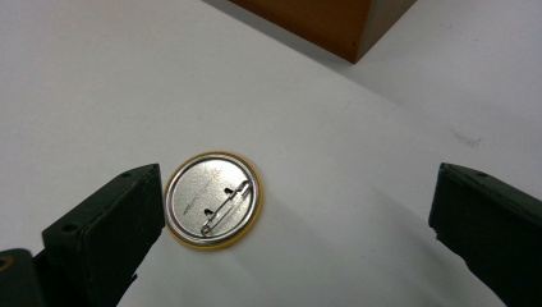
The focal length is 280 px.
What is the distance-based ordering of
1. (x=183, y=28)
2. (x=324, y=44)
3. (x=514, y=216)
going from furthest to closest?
(x=183, y=28) → (x=324, y=44) → (x=514, y=216)

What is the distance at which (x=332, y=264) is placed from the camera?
0.11 meters

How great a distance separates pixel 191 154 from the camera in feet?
0.44

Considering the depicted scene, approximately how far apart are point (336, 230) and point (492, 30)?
147 millimetres

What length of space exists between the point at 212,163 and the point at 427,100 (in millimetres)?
109

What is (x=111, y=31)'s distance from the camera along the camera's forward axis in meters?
0.18

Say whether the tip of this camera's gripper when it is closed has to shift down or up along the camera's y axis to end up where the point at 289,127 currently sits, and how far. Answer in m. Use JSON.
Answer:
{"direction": "up", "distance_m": 0.019}

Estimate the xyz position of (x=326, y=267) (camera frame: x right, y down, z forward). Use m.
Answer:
(0.021, 0.044, 0.106)

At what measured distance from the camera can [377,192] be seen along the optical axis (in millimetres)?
118

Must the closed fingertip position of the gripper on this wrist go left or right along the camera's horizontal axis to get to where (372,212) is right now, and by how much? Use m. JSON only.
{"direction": "right", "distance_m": 0.033}

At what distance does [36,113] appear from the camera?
0.513 ft

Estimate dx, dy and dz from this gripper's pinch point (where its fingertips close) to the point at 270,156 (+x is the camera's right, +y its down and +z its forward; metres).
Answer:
(-0.009, -0.005, 0.018)

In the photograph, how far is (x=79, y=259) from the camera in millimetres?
54

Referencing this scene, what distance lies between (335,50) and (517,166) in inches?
3.94

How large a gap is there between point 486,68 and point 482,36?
24 mm

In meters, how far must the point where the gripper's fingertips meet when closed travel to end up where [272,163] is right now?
0.02

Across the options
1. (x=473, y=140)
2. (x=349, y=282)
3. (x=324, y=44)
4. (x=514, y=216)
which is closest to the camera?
(x=514, y=216)

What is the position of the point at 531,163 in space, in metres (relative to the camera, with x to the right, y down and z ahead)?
(0.111, 0.004, 0.118)

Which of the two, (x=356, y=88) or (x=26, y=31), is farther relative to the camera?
(x=26, y=31)

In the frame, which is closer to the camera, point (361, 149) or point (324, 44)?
point (361, 149)

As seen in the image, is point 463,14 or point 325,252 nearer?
point 325,252

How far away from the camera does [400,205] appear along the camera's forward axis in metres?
0.11

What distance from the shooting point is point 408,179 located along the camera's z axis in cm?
11.9

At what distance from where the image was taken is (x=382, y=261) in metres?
0.10

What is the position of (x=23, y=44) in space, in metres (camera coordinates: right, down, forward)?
(-0.167, -0.074, 0.187)

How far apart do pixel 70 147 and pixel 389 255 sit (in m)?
0.16

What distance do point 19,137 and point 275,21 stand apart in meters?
0.16
